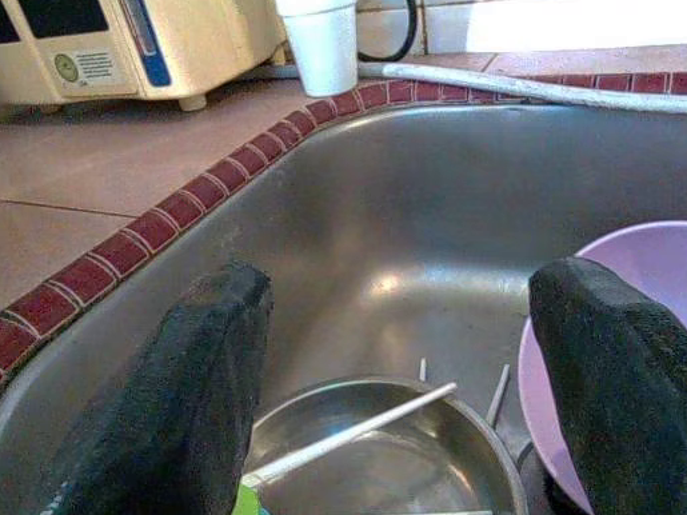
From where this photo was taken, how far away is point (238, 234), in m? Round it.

approximately 0.29 metres

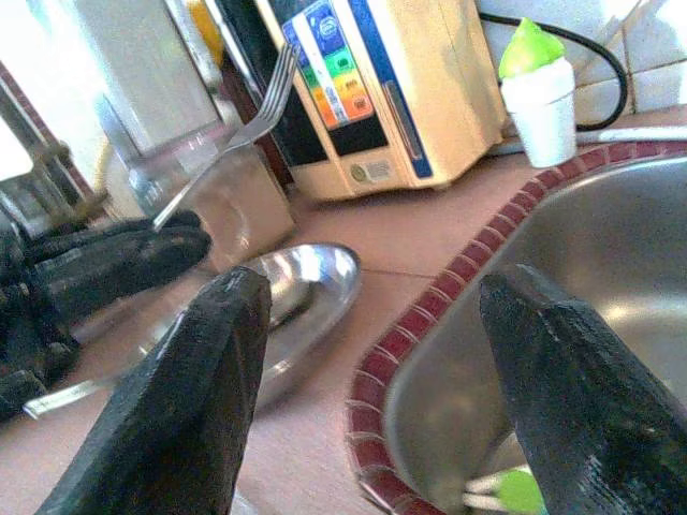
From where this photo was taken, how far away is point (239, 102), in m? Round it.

approximately 0.59 metres

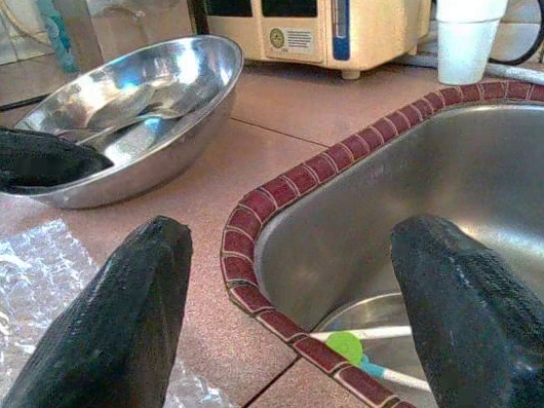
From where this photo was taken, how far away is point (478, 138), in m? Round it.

approximately 0.37 metres

